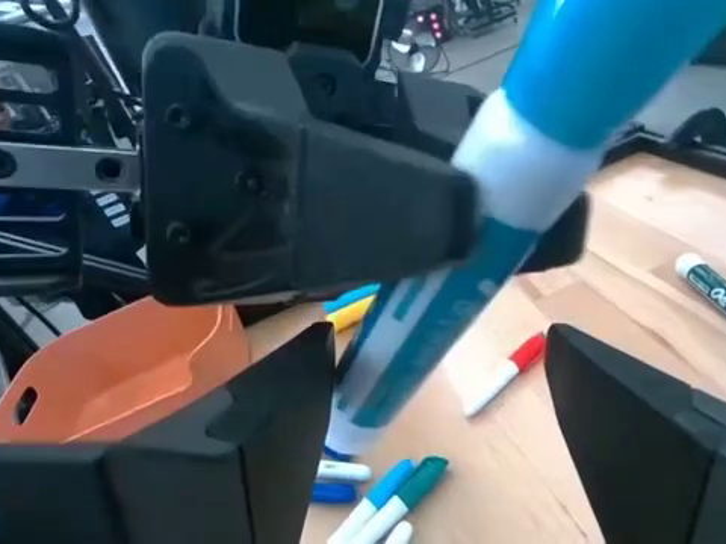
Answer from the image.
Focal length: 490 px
- How far does the spot at (666, 138) lie from the point of view of this shot?
1) 52.4 centimeters
2) 79.5 centimeters
3) 34.6 centimeters
4) 22.8 centimeters
- 1)
- the depth at the spot at (651, 387)?
1) 7.3 centimeters
2) 11.6 centimeters
3) 18.6 centimeters
- 1)
- Which one is more in the foreground, the spot at (395, 354) or the spot at (519, 519)?
1) the spot at (395, 354)
2) the spot at (519, 519)
- 1)
- Would you say the spot at (288, 419) lies more than 5.8 centimeters from where the camera is?
1) Yes
2) No
- 1)
- Say the depth of the spot at (652, 218).
1) 92.1 centimeters
2) 189.7 centimeters
3) 390.8 centimeters
4) 44.7 centimeters
- 4)
- i need the depth for the spot at (622, 387)
1) 11.1 centimeters
2) 5.0 centimeters
3) 16.5 centimeters
4) 7.4 centimeters
- 4)
